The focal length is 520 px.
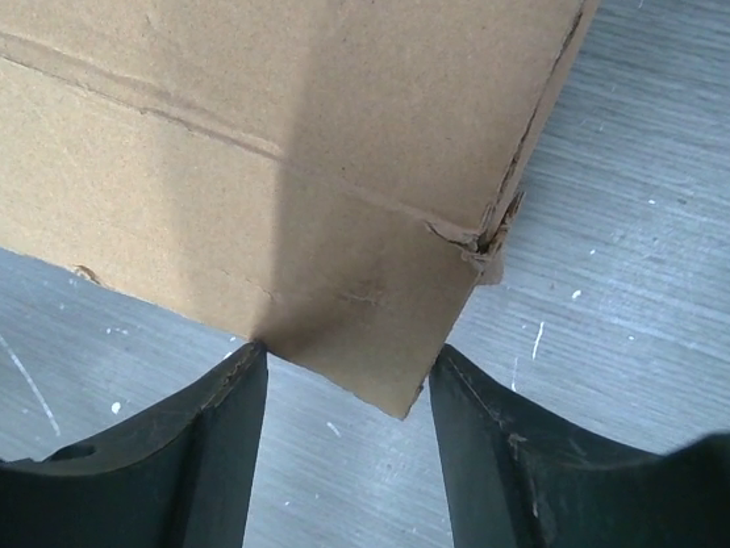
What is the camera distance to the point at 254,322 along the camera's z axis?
14.3 centimetres

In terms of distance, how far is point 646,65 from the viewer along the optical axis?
166 millimetres

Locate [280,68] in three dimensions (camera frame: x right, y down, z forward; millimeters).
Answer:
(-18, -44, 112)

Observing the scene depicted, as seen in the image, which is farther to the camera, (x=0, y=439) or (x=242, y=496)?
(x=0, y=439)

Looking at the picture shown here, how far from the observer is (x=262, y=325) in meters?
0.143

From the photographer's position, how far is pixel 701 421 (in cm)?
20.1

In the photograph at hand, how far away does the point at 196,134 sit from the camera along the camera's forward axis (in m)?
0.122

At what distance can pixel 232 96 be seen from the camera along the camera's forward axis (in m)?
0.116

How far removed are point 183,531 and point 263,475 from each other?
0.236m

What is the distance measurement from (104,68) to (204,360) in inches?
7.25

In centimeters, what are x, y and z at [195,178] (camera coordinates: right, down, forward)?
(-4.2, -2.4, 12.7)

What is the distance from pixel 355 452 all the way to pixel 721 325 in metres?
0.171

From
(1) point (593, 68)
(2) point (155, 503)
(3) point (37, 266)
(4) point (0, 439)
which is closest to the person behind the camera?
(2) point (155, 503)

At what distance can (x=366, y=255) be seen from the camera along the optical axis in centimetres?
12.4

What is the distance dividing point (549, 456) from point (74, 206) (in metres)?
0.136

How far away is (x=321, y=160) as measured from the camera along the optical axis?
0.117m

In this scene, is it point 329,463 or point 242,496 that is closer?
point 242,496

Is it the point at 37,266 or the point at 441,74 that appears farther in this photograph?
the point at 37,266

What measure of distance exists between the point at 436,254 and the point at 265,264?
1.74 inches

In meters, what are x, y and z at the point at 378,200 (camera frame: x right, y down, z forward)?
(0.003, -0.017, 0.117)

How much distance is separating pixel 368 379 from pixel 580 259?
0.101m

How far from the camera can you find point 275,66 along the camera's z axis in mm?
112

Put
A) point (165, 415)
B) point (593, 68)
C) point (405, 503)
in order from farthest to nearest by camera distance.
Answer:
point (405, 503), point (593, 68), point (165, 415)
